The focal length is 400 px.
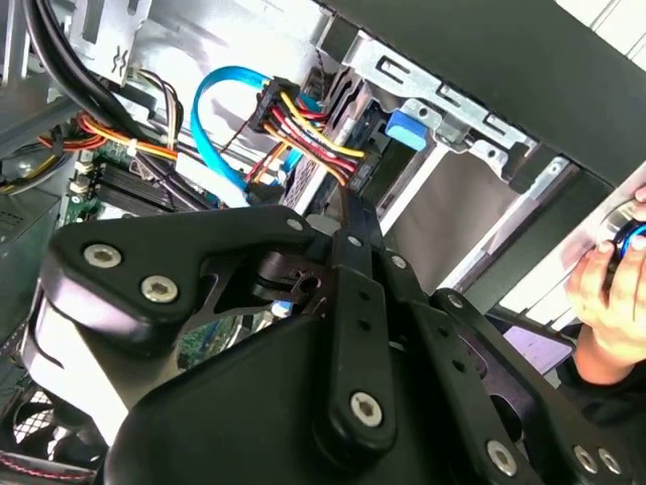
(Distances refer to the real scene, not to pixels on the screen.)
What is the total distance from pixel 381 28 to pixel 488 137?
0.07 m

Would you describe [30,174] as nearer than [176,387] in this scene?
No

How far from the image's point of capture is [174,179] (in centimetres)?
25.9

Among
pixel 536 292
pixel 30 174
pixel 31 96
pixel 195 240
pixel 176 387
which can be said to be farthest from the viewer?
pixel 536 292

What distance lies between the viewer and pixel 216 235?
3.65 inches

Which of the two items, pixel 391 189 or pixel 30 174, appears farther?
pixel 30 174

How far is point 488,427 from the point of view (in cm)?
7.2

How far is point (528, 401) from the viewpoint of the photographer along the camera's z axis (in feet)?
0.31

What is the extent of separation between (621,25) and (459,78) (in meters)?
0.24

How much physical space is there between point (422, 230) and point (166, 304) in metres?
0.24

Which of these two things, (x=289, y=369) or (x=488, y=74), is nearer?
(x=289, y=369)

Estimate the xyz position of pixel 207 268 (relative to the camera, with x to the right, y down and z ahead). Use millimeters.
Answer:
(-26, 6, 90)

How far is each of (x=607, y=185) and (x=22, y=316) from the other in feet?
1.51

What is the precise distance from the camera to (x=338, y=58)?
0.445ft

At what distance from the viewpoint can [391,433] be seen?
0.06 meters

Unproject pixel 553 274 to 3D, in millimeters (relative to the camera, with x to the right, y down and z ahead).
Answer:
(239, 35, 410)

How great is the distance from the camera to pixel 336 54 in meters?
0.14

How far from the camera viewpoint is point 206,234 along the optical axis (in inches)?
3.59

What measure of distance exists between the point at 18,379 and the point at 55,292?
378 mm

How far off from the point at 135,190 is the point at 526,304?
0.41 metres

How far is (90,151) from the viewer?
1.006 feet

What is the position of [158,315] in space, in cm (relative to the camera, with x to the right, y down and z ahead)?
(-2.8, 1.3, 6.7)

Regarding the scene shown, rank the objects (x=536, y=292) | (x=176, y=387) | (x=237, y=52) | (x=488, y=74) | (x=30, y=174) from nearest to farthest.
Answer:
(x=176, y=387) < (x=488, y=74) < (x=237, y=52) < (x=30, y=174) < (x=536, y=292)
